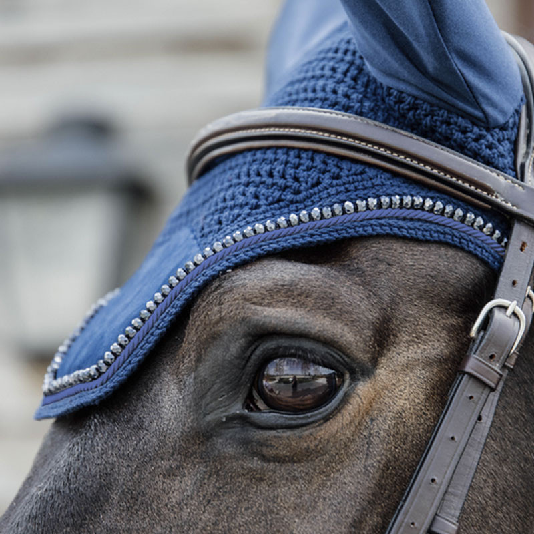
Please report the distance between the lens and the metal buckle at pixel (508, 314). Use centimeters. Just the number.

55.1

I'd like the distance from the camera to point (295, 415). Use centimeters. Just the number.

55.0

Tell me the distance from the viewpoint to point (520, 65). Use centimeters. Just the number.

59.4

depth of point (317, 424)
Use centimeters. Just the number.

54.6

